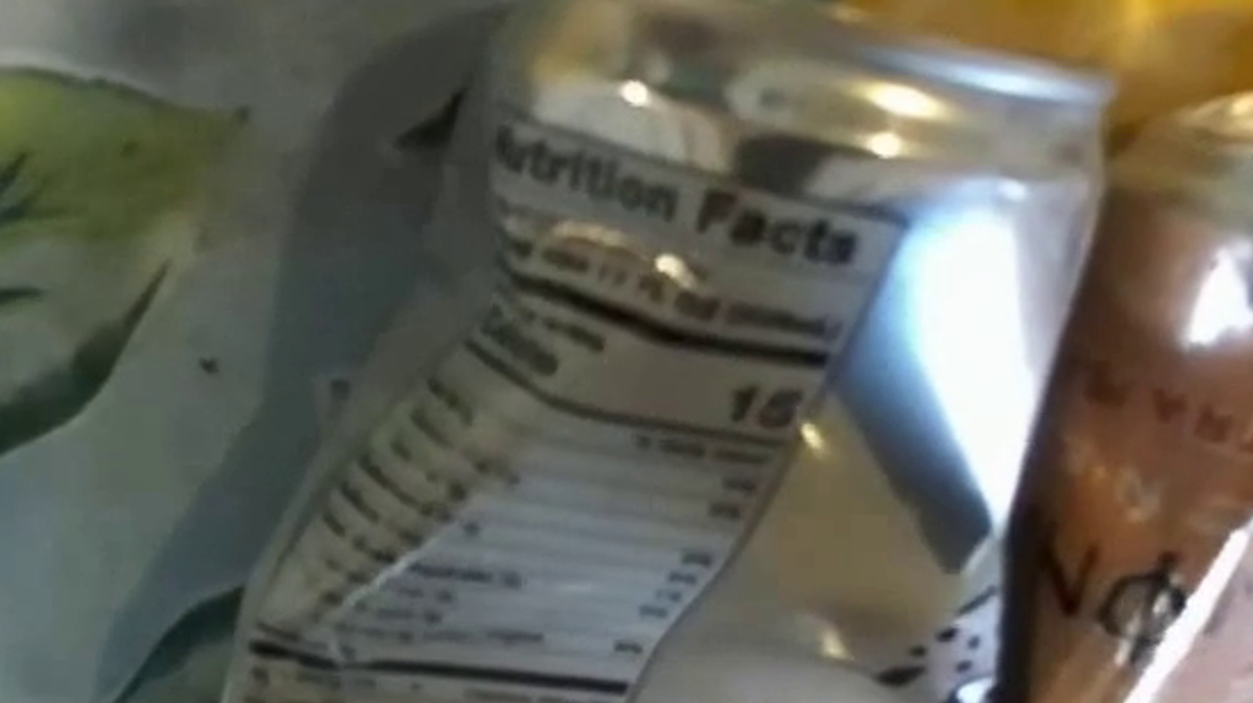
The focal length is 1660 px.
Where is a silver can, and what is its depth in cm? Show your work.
Location: (616, 640)
Edges: (316, 475), (993, 659)
Apparent size = √((993 - 316)² + (659 - 475)²) = 702 px
Physical size ≈ 7.1 cm
Distance from the camera = focal length × physical size / apparent size = 1660 × 7.1 / 702 = 16.8 cm
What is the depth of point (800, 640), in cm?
16.4
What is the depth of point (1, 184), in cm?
16.9
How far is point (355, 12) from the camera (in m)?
0.170
